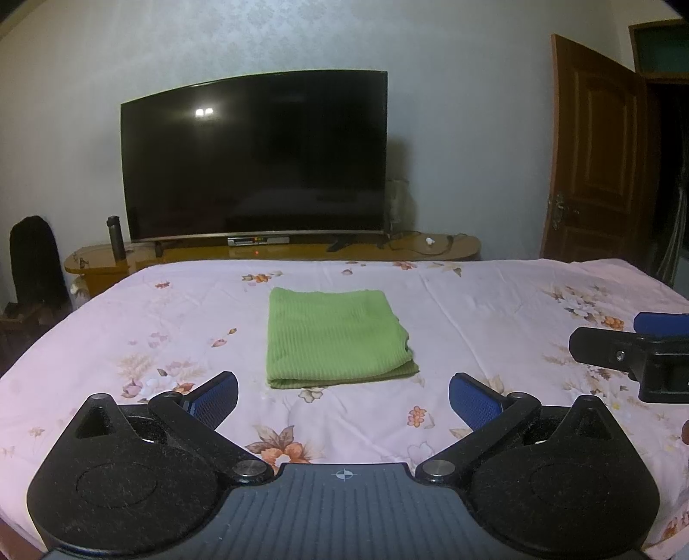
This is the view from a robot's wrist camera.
From this vantage point, how far off is the pink floral bedsheet seen at (495, 310), in cm? Answer: 70.6
How far is the surface at (368, 305) away from the folded green garment seen at (336, 340), in cm? Answer: 12.7
How far off is the dark flask seen at (116, 231) from whoever took this picture, in cm? Answer: 119.2
At what distance from the camera does the large dark television seen at (254, 155) appear, in cm? Answer: 119.6
Estimate the distance from the camera to the folded green garment seen at (336, 340). [cm] Answer: 58.6
